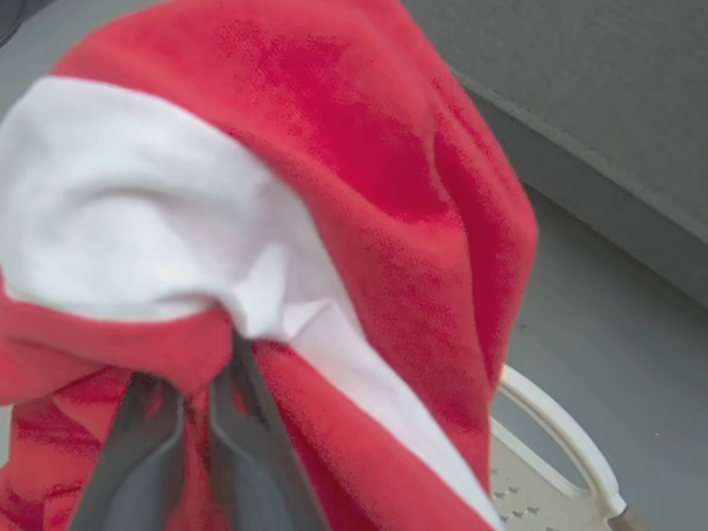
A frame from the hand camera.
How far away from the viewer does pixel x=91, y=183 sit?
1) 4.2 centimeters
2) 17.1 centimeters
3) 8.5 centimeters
3
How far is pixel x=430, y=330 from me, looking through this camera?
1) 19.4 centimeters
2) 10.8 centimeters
2
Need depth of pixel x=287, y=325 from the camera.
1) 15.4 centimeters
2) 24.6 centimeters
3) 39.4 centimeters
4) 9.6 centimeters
4
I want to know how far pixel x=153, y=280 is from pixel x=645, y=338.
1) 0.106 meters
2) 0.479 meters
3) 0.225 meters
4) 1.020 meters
2
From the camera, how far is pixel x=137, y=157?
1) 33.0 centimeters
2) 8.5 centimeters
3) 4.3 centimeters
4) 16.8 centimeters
2
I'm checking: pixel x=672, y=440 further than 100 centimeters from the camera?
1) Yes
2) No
2
